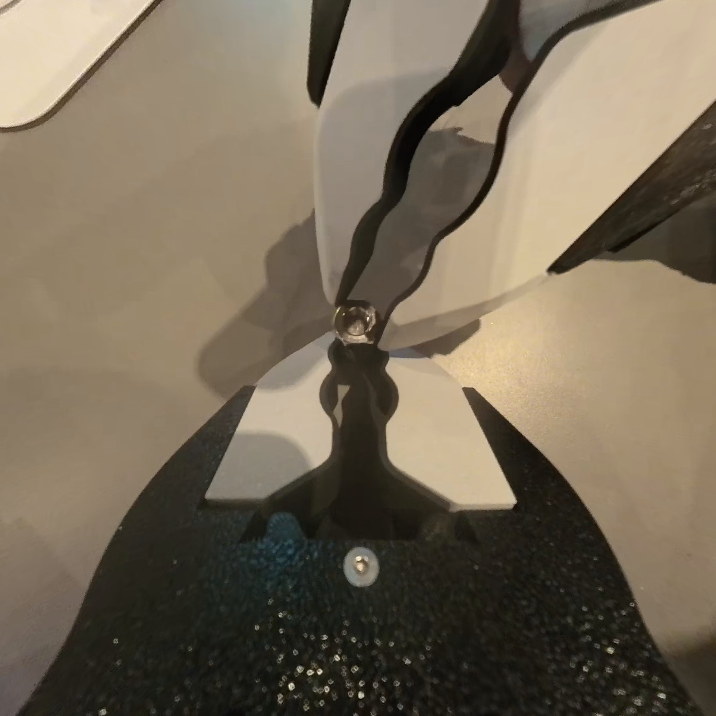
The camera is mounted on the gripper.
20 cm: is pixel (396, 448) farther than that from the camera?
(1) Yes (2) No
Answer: 2
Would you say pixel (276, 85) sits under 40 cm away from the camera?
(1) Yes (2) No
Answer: 1
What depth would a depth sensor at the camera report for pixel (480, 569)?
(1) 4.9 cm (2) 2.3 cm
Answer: 1
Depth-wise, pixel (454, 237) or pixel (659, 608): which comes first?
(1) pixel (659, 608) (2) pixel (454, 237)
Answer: 2
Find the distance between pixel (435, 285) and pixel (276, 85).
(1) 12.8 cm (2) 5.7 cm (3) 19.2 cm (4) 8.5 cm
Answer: 3
